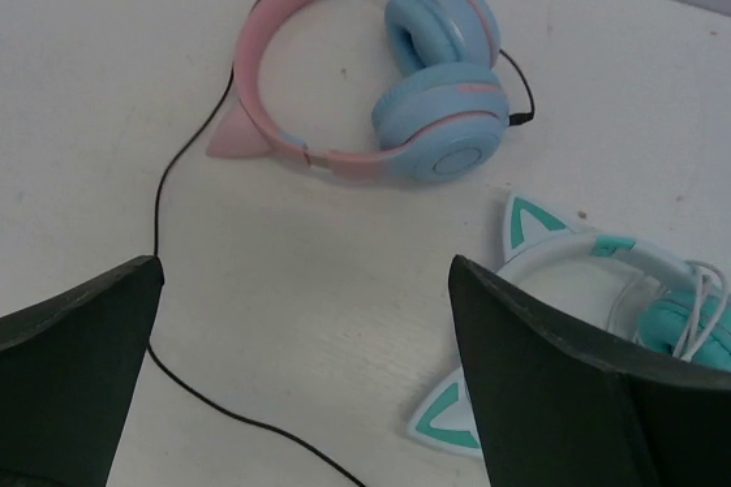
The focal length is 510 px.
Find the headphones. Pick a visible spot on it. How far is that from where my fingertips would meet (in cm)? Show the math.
Where the fingertips would meet: pixel (303, 270), depth ~ 14.9 cm
Headphones: pixel (442, 121), depth ~ 30.7 cm
Forward = object depth - fingertip depth = 30.7 - 14.9 = 15.8 cm
Right of the fingertips ~ 7.7 cm
Down from the fingertips ~ -7.2 cm
Straight-line distance = sqrt(forward**2 + right**2 + down**2) = sqrt(15.8**2 + 7.7**2 + (-7.2)**2) = 19.0 cm
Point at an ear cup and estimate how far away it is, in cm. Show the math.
Position in the image: (426, 16)
Opposite edges: (387, 31), (493, 19)
Size in pixels = sqrt((493 - 387)**2 + (31 - 19)**2) = 107 px
Real size ~ 7.7 cm
Depth = focal length * real size / size in pixels = 510 * 7.7 / 107 = 36.7 cm
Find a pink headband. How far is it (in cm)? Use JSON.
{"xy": [248, 130], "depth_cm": 36.8}
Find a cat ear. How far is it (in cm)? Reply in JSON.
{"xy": [530, 222], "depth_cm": 33.6}
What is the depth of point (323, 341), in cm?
33.6
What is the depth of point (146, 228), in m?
0.362
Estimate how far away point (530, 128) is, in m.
0.386
